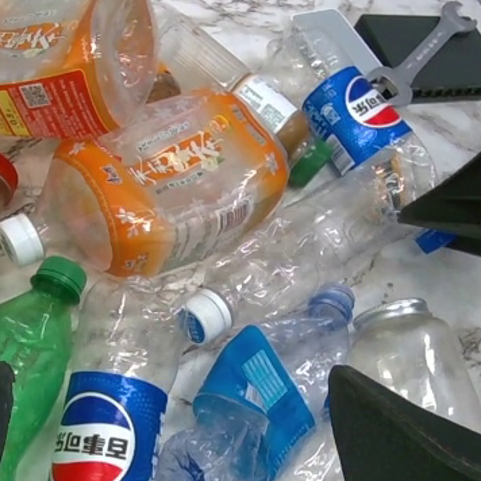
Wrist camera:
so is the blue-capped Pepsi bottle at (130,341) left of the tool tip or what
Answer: Yes
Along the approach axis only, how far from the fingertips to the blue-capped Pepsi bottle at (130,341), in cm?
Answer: 9.8 centimeters
